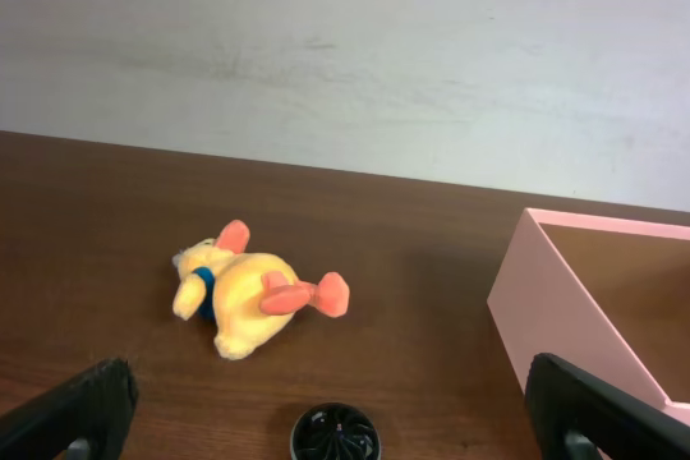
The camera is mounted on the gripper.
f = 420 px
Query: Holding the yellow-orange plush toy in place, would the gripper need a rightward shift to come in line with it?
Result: Nope.
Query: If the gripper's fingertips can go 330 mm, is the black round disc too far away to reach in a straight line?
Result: Nope.
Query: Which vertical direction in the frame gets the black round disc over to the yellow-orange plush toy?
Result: up
